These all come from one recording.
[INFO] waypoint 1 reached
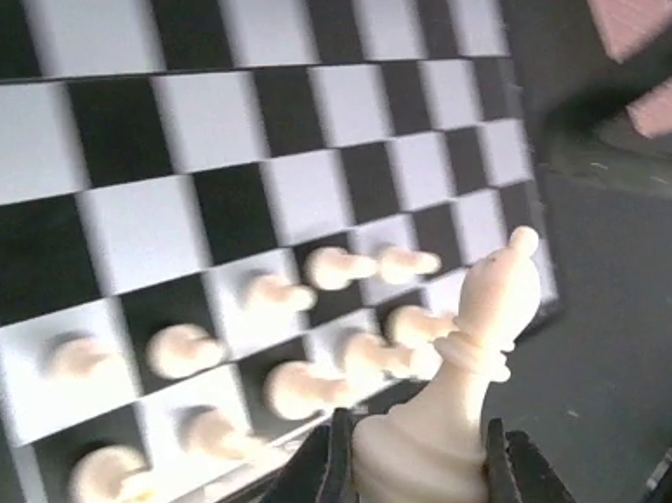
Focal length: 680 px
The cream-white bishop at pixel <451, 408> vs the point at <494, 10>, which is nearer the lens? the cream-white bishop at pixel <451, 408>
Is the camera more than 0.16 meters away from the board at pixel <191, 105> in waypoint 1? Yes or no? yes
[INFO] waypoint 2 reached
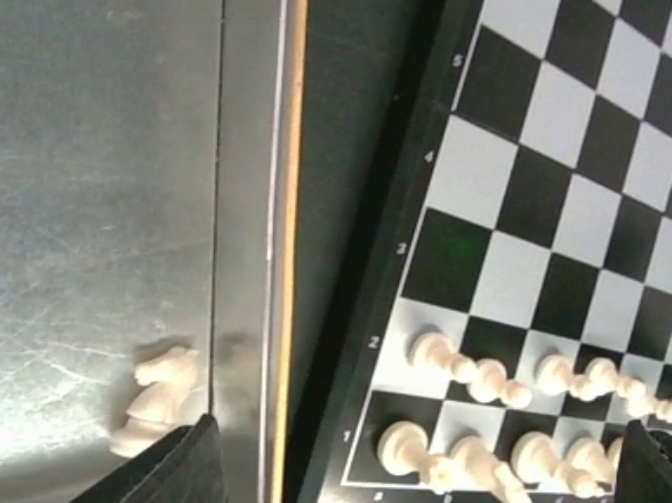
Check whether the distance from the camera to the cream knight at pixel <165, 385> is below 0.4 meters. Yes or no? yes
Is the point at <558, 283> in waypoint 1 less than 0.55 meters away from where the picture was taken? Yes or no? yes
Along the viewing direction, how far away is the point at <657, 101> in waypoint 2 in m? ~0.271 meters
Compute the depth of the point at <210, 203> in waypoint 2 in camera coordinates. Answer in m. ~0.202 meters
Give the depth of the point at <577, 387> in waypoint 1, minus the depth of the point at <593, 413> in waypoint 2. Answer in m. 0.105 meters
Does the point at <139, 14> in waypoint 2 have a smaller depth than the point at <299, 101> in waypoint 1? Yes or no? yes
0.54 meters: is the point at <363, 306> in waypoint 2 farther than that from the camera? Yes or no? no
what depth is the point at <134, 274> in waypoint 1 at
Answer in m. ~0.211 meters
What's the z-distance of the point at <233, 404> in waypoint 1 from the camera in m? ~0.229 meters
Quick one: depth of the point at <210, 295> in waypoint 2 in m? ~0.207 meters
